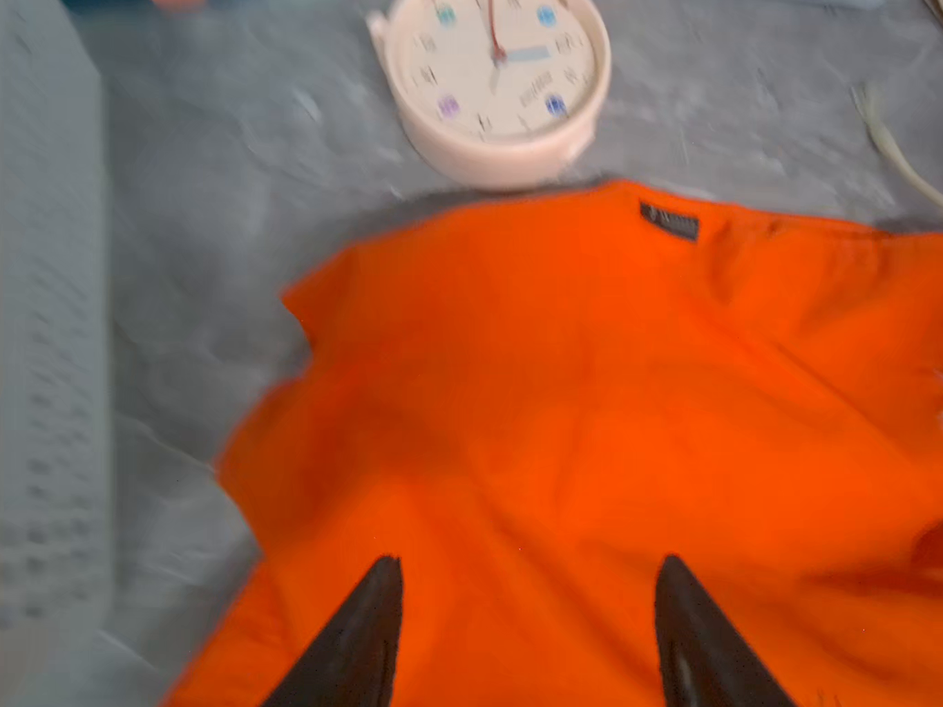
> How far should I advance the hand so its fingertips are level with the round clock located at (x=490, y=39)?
~0.243 m
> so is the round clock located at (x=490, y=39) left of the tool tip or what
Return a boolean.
true
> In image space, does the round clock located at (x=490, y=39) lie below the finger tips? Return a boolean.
false
